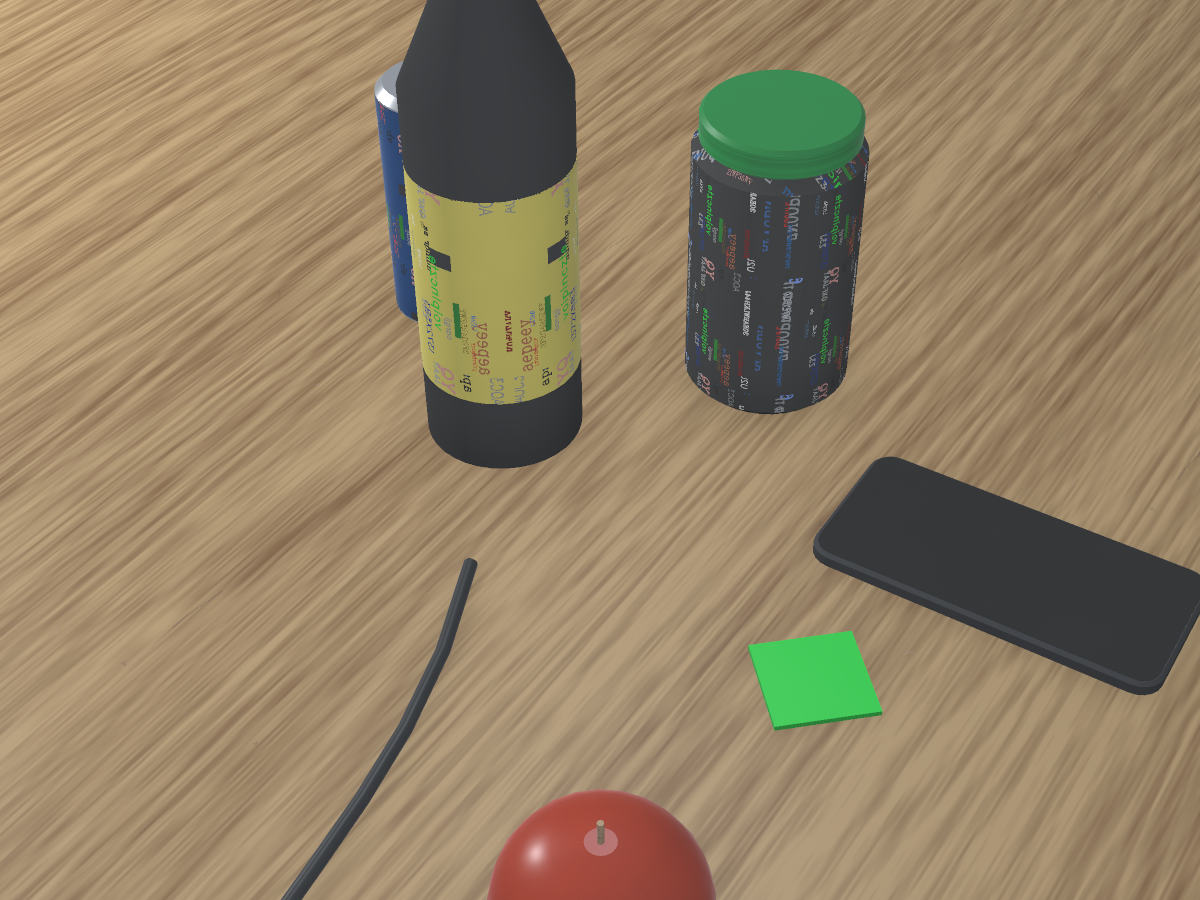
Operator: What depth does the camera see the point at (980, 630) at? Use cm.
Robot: 75.7 cm
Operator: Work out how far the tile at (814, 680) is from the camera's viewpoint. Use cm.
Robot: 73.6 cm
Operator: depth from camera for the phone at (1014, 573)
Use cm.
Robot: 77.4 cm
